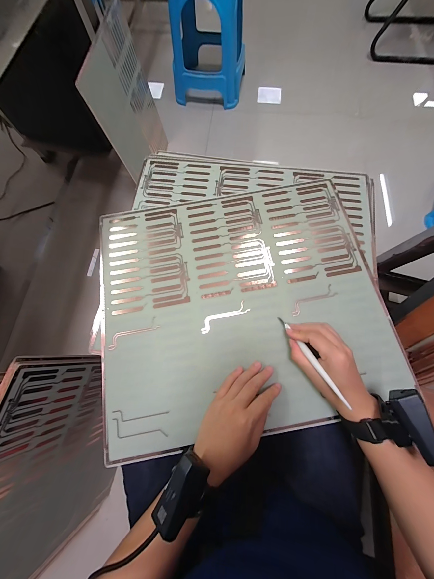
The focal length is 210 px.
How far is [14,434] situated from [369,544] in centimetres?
67.8

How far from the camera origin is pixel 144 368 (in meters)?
0.336

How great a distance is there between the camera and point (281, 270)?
0.379 m

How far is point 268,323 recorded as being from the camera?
1.159ft

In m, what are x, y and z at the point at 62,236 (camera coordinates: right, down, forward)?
(-0.669, -0.229, 0.891)

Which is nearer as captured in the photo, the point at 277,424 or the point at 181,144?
the point at 277,424

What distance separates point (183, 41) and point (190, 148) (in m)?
0.640

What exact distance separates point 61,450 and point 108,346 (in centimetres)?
29.7

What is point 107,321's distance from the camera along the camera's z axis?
35.8 centimetres

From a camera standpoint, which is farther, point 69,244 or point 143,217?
point 69,244

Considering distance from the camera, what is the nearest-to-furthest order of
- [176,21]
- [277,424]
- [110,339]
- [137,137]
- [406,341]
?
[277,424]
[110,339]
[406,341]
[137,137]
[176,21]

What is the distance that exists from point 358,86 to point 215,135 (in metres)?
1.043

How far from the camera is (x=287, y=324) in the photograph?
340 millimetres

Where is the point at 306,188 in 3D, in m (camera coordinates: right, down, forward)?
(0.186, -0.211, 0.429)

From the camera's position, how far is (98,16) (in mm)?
585

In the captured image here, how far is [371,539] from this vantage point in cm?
39.6

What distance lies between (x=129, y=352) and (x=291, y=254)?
338 millimetres

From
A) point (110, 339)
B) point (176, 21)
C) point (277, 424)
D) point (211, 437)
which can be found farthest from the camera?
point (176, 21)

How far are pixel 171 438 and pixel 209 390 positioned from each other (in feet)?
0.282

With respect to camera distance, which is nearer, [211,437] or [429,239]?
[211,437]

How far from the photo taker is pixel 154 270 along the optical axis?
38.6 centimetres

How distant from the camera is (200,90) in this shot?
3.623 ft

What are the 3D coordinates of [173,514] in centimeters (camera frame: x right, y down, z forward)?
(-4.5, 23.3, 21.3)
